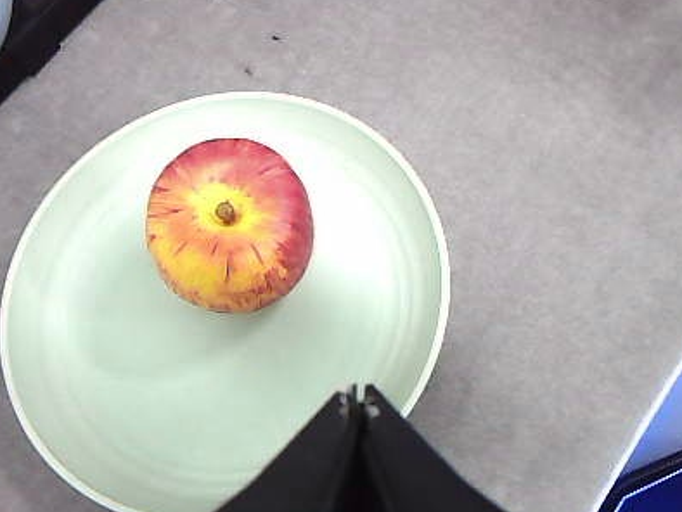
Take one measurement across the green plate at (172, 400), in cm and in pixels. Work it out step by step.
Physical size ≈ 19.6 cm
Opposite edges: (12, 403), (422, 186)
Apparent size = sqrt((422 - 12)^2 + (403 - 186)^2) = 464 px
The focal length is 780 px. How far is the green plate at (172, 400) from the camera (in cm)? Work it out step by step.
Depth = focal length * physical size / apparent size = 780 * 19.6 / 464 = 32.9 cm
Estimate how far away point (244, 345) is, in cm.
35.2
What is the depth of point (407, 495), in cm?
9.2
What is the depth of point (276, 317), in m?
0.35
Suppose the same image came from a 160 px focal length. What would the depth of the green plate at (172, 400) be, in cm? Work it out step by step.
Depth = focal length * physical size / apparent size = 160 * 19.6 / 464 = 6.8 cm
